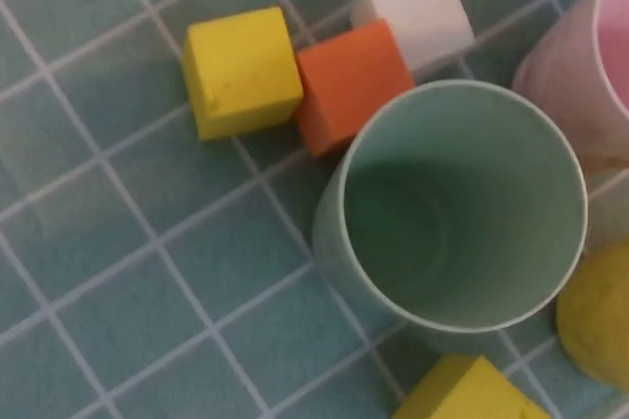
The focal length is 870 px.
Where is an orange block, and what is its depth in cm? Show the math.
Position in the image: (354, 66)
Opposite edges: (298, 108), (402, 61)
Apparent span = sqrt((402 - 298)**2 + (108 - 61)**2) = 114 px
Real span ~ 4.0 cm
Depth = focal length * real span / apparent span = 870 * 4.0 / 114 = 30.5 cm
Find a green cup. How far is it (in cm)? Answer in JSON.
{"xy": [452, 208], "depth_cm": 33.2}
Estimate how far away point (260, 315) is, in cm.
33.1
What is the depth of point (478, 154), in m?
0.298
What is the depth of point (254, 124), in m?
0.327
